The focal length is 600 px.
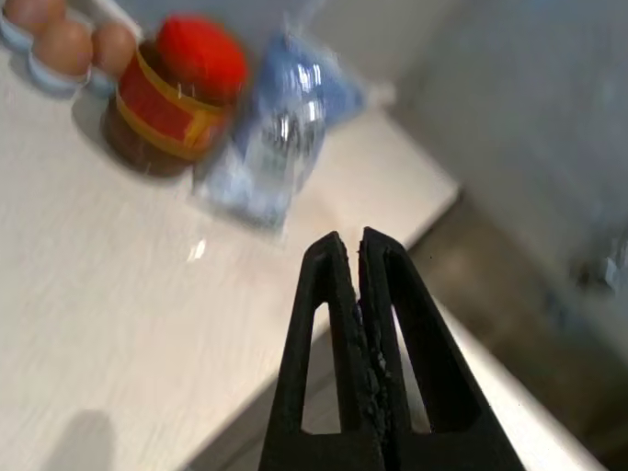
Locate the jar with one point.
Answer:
(175, 91)

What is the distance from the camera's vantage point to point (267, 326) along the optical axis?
0.44 m

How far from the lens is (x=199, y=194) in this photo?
501 mm

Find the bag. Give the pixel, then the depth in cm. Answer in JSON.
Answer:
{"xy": [276, 137], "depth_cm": 47.5}

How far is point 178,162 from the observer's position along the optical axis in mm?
489

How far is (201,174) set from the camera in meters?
0.50

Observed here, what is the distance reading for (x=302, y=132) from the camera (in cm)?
47.8

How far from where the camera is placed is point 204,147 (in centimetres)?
48.9
